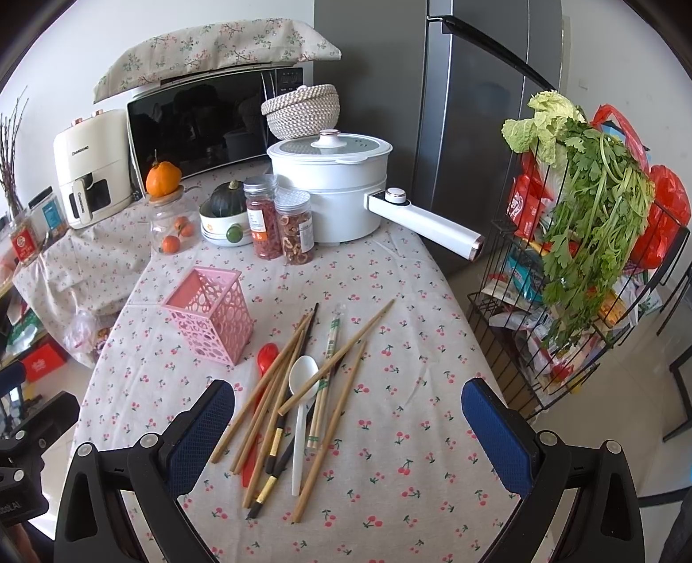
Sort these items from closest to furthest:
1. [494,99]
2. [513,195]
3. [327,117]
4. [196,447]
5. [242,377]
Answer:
[196,447] < [242,377] < [513,195] < [327,117] < [494,99]

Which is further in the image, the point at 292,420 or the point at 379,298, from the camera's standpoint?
the point at 379,298

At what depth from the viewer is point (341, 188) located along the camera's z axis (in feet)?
1.43

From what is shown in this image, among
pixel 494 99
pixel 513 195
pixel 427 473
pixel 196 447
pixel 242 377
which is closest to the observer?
pixel 196 447

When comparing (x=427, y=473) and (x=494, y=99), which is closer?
(x=427, y=473)

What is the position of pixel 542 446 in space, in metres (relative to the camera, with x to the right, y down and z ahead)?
(0.059, 0.048, 0.054)

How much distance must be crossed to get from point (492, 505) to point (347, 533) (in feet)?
0.48

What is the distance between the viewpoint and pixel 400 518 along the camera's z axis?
0.18 metres

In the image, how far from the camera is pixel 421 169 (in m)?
0.62

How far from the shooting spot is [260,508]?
0.18 m

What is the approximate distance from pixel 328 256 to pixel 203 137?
17.29 inches

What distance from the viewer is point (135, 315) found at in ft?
1.22

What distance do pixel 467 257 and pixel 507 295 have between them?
0.581 feet

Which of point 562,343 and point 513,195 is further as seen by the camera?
point 513,195

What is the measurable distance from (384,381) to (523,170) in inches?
15.34

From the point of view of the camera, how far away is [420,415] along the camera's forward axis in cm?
26.6

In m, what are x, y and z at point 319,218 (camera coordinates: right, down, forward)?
(-0.046, -0.109, 0.466)

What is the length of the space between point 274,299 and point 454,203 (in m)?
0.55

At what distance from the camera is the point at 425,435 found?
0.25 m

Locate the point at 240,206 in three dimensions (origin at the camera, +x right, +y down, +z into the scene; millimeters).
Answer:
(-205, -149, 495)

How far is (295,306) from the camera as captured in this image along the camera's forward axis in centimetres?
40.2

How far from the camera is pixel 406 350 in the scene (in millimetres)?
338

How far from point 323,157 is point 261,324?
0.884 ft
